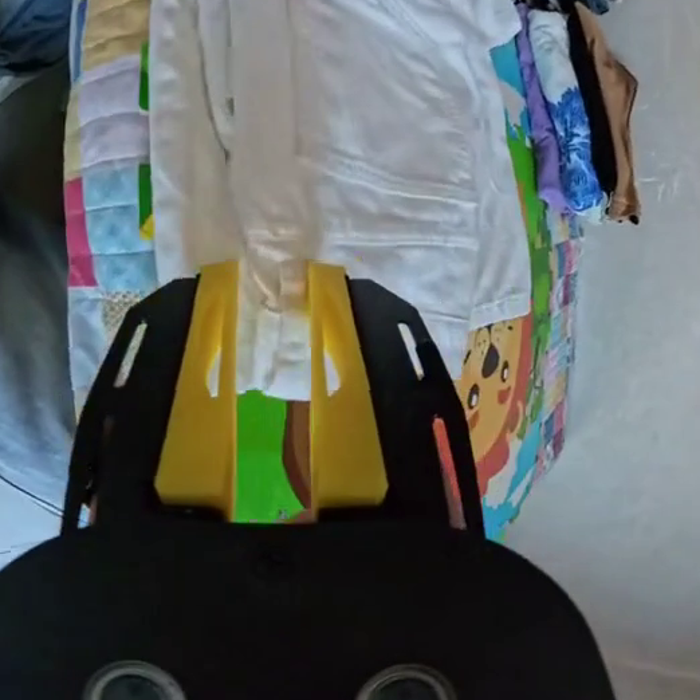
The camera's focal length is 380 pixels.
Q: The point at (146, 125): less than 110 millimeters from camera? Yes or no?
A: No
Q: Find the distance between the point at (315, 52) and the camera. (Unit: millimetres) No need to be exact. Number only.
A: 219
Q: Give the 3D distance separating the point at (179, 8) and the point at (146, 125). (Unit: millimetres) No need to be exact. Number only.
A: 80
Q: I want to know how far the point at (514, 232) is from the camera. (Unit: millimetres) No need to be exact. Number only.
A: 490
